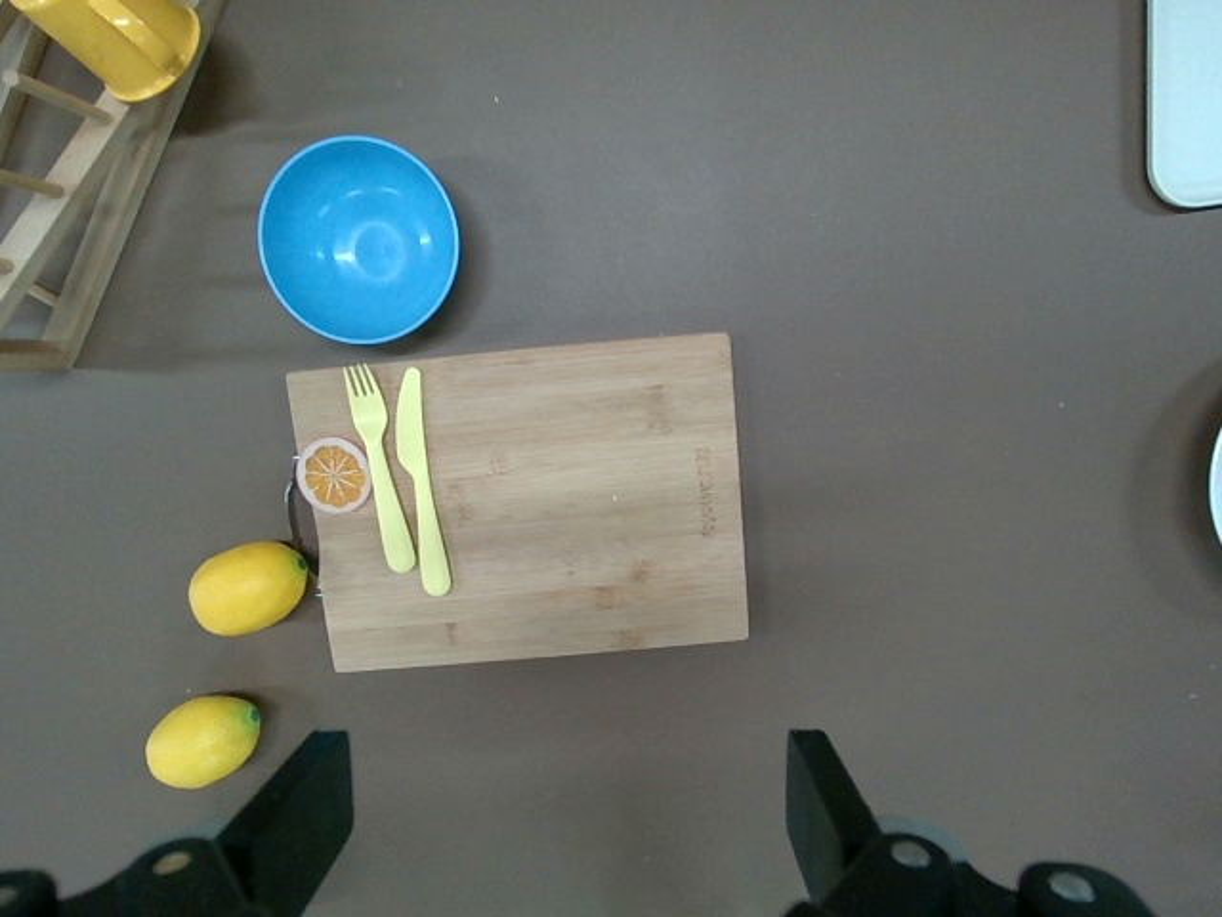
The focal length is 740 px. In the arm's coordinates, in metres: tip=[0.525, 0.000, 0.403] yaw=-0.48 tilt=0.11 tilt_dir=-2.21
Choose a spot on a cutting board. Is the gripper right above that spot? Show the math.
Cutting board: at (583, 457)
Where the gripper would land: (612, 446)
Gap right in the picture: about -0.022 m
Gap up in the picture: about -0.008 m
Picture right, in the arm's axes = (cos(yaw), sin(yaw)) = (cos(-0.48), sin(-0.48)) = (0.887, -0.462)
Picture up, in the arm's axes = (-sin(yaw), cos(yaw)) = (0.462, 0.887)
Move = gap right * picture right + gap up * picture up = -0.022 * (0.887, -0.462) + (-0.008) * (0.462, 0.887) = (-0.023, 0.003) m
Goal = tip + move = (0.525, 0.000) + (-0.023, 0.003) = (0.502, 0.003) m
Distance to move = sqrt((-0.023)^2 + 0.003^2) = 0.023 m
Lined up (within 0.02 m)? 0.023 >= 0.02, so no
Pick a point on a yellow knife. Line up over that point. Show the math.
Yellow knife: at (409, 415)
Where the gripper would land: (612, 446)
Gap right in the picture: about -0.150 m
Gap up in the picture: about 0.026 m
Picture right, in the arm's axes = (cos(yaw), sin(yaw)) = (cos(-0.48), sin(-0.48)) = (0.887, -0.462)
Picture up, in the arm's axes = (-sin(yaw), cos(yaw)) = (0.462, 0.887)
Move = gap right * picture right + gap up * picture up = -0.150 * (0.887, -0.462) + 0.026 * (0.462, 0.887) = (-0.121, 0.092) m
Goal = tip + move = (0.525, 0.000) + (-0.121, 0.092) = (0.404, 0.092) m
Distance to move = sqrt((-0.121)^2 + 0.092^2) = 0.152 m
Already lined up (within 0.02 m)? 0.152 >= 0.02, so no
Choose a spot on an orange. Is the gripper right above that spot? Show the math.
Orange: at (333, 469)
Where the gripper would land: (612, 446)
Gap right in the picture: about -0.210 m
Gap up in the picture: about -0.014 m
Picture right, in the arm's axes = (cos(yaw), sin(yaw)) = (cos(-0.48), sin(-0.48)) = (0.887, -0.462)
Picture up, in the arm's axes = (-sin(yaw), cos(yaw)) = (0.462, 0.887)
Move = gap right * picture right + gap up * picture up = -0.210 * (0.887, -0.462) + (-0.014) * (0.462, 0.887) = (-0.193, 0.085) m
Goal = tip + move = (0.525, 0.000) + (-0.193, 0.085) = (0.332, 0.085) m
Distance to move = sqrt((-0.193)^2 + 0.085^2) = 0.211 m
Lined up (within 0.02 m)? 0.211 >= 0.02, so no
